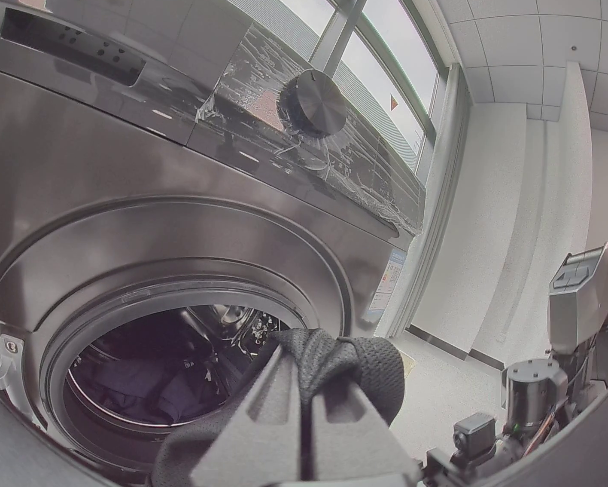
**The point at <338, 18> is how far from the camera in inches? Leave out the unit.**
33.1

**Which has the lower depth value, the point at <318, 313> or the point at <168, 201>?**
point at <168, 201>

**i need the depth for the point at <456, 268>
[inches] Leave out the unit.**
77.8

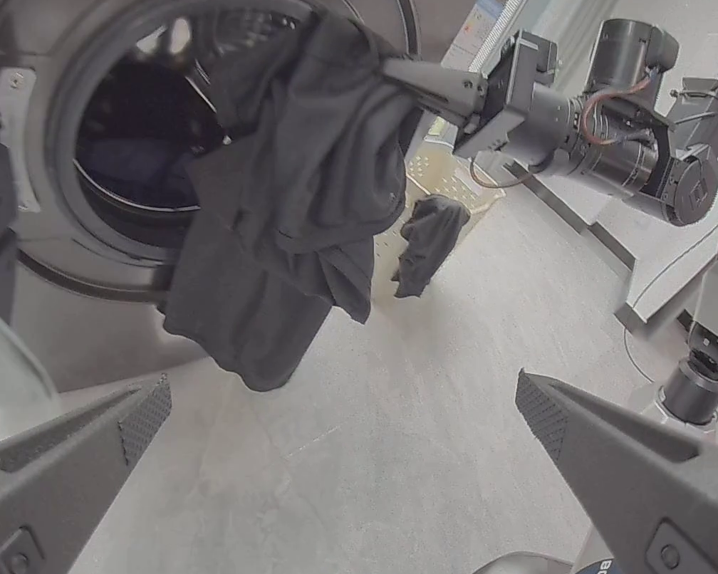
**The laundry basket at <438, 171> is how far from the camera in inches? Leave out the unit.**
41.8

**Which has the lower depth value, the point at <46, 196> or the point at <317, 362>?**
point at <46, 196>

**i need the depth for the point at <16, 50>
[inches] Leave out the unit.**
5.6

